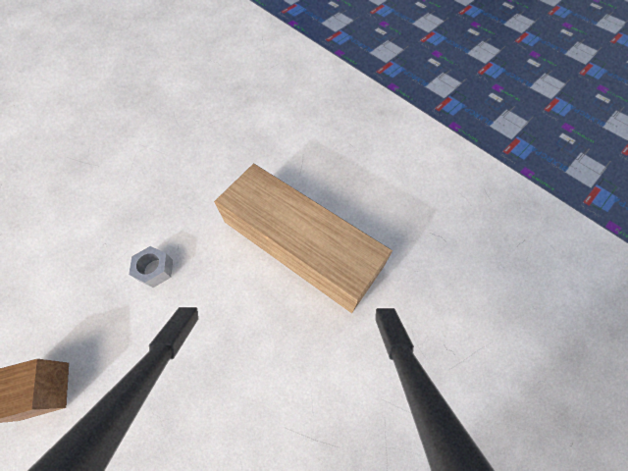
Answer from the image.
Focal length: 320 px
- Would you say point 439,58 sits under 90 cm away from the camera?
- no
- Next, the distance between the block seen at 303,235 and the nut seen at 145,260. I need it in centimeters.
- 15.9 cm
- Tell me which of the nut seen at 145,260 and point 430,84 is more distant from the lens.
- point 430,84
- Give me the range from the camera to the block seen at 303,235. I need it in centimeters.
- 28.4 cm
- Verify: point 134,133 has smaller depth from the camera than point 572,31.
- yes
- does point 484,358 exceed 20 cm in distance from the camera
- yes
- Please tell me the depth of point 365,414 as seen from the camera. I need it in centimeters.
- 26.1 cm
